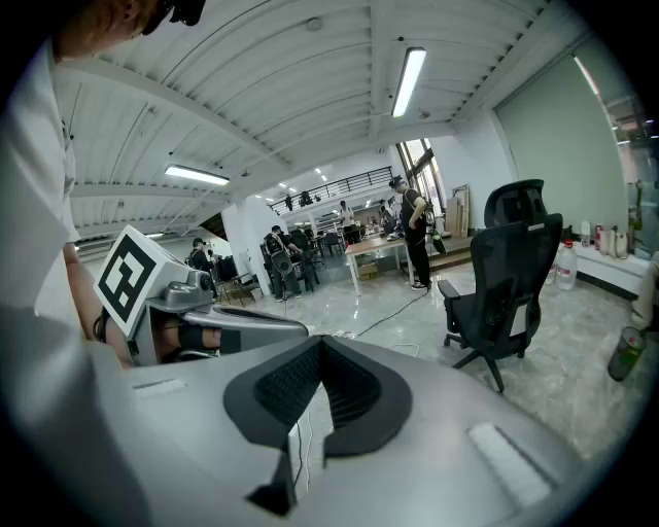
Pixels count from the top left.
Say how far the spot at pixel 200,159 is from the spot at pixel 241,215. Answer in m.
~2.11 m

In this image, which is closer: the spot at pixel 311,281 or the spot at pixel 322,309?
The spot at pixel 322,309

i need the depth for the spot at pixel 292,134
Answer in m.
~2.25 m

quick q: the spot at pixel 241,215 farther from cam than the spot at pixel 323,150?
Yes

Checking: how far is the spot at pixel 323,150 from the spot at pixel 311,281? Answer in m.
~3.08 m

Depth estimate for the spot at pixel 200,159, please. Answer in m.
~1.92 m

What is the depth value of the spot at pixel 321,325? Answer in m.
~2.06 m

